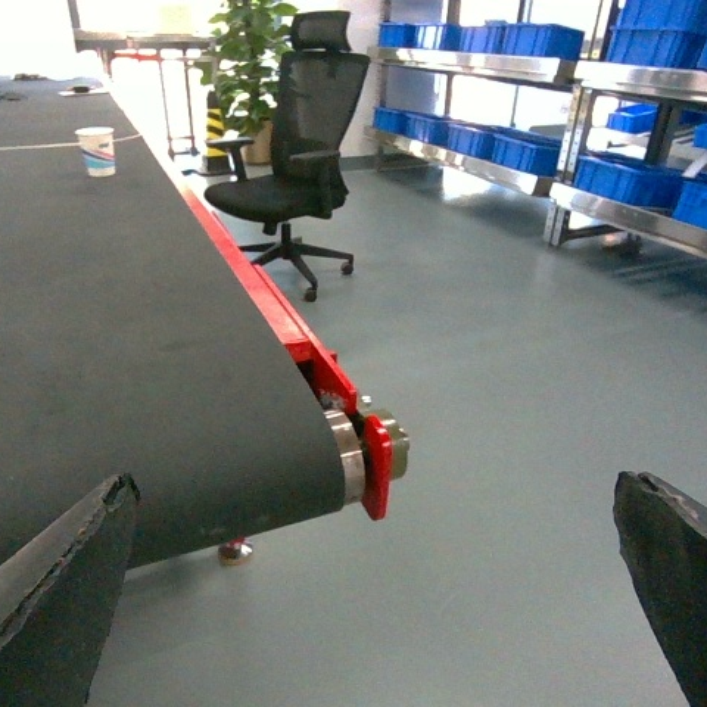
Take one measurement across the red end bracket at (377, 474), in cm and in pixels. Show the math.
Real size ≈ 9.1 cm
Endpoints: (377, 416), (377, 519)
Apparent size = 519 - 416 = 103 px
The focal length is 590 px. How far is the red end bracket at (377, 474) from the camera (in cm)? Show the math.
Distance from the camera = focal length × real size / apparent size = 590 × 9.1 / 103 = 52.1 cm
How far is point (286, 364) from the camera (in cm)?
57.6
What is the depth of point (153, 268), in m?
0.79
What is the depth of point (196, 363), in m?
0.58
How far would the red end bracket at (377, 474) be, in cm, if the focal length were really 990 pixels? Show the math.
Distance from the camera = focal length × real size / apparent size = 990 × 9.1 / 103 = 87.5 cm
